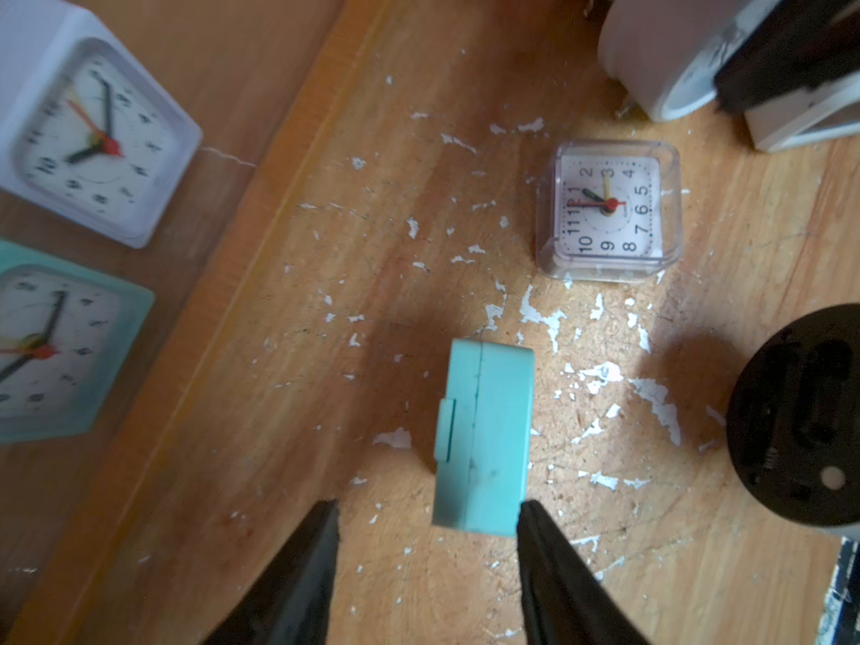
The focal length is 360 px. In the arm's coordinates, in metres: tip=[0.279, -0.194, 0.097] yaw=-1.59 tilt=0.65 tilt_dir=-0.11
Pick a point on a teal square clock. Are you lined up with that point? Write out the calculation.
Teal square clock: pixel (21, 328)
Spot straight below the gripper: (412, 454)
Error right in the picture ≈ -0.125 m
Error up in the picture ≈ 0.049 m
Picture right, in the arm's axes = (cos(yaw), sin(yaw)) = (cos(-1.59), sin(-1.59)) = (-0.019, -1.000)
Picture up, in the arm's axes = (-sin(yaw), cos(yaw)) = (1.000, -0.019)
Move = error right × picture right + error up × picture up = -0.125 × (-0.019, -1.000) + 0.049 × (1.000, -0.019) = (0.051, 0.124) m
Target = tip + move = (0.279, -0.194) + (0.051, 0.124) = (0.330, -0.070) m
Distance to move = √(0.051² + 0.124²) = 0.134 m
Lined up (within 0.02 m)? 0.134 ≥ 0.02, so no
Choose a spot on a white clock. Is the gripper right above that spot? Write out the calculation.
White clock: pixel (666, 43)
Spot straight below the gripper: (412, 454)
Error right in the picture ≈ 0.110 m
Error up in the picture ≈ 0.170 m
Picture right, in the arm's axes = (cos(yaw), sin(yaw)) = (cos(-1.59), sin(-1.59)) = (-0.019, -1.000)
Picture up, in the arm's axes = (-sin(yaw), cos(yaw)) = (1.000, -0.019)
Move = error right × picture right + error up × picture up = 0.110 × (-0.019, -1.000) + 0.170 × (1.000, -0.019) = (0.168, -0.113) m
Target = tip + move = (0.279, -0.194) + (0.168, -0.113) = (0.447, -0.307) m
Distance to move = √(0.168² + (-0.113)²) = 0.202 m
Lined up (within 0.02 m)? 0.202 ≥ 0.02, so no
